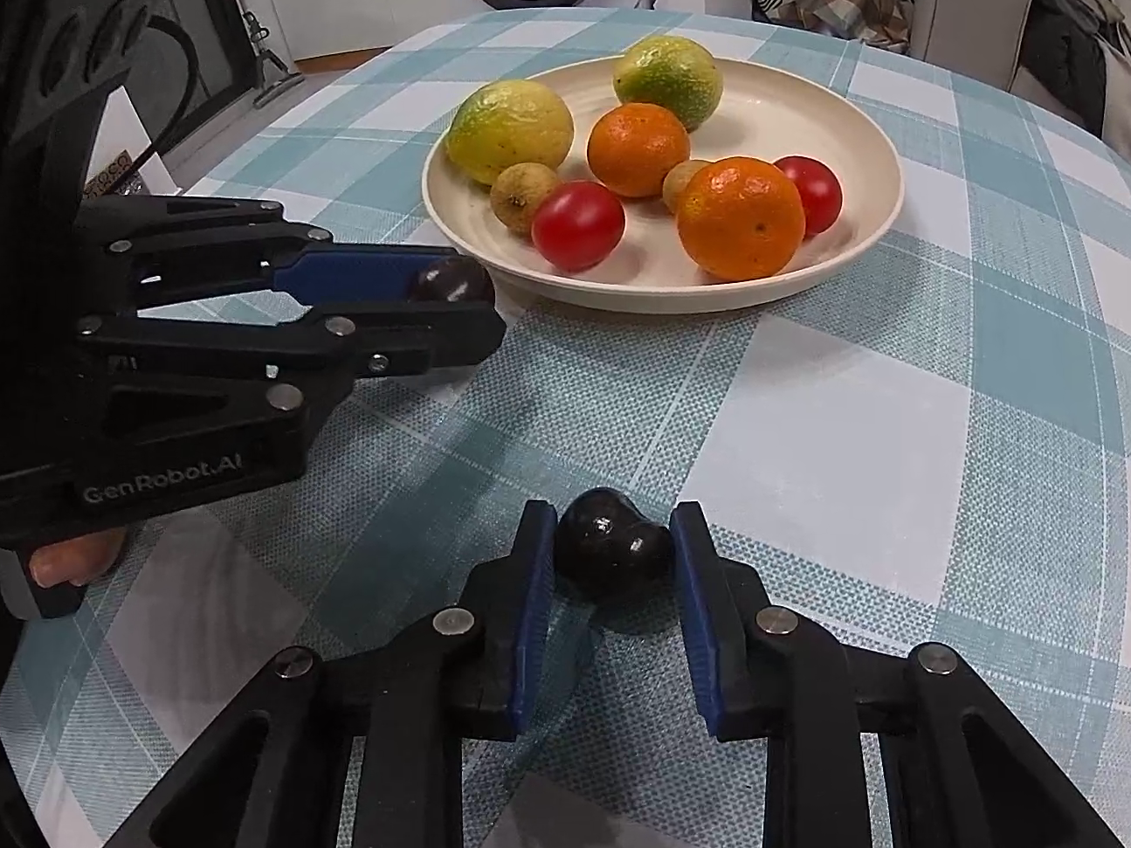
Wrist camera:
Suppose another picture is butted against this photo's left edge. Is the cream plate at 772,114 nearer that shared border than the opposite edge?
[A] yes
[B] no
[B] no
With y measured upward from the image's bottom edge, is the y of the orange at 739,213 less than the y of the dark purple round fruit at 608,548?
[A] no
[B] yes
[A] no
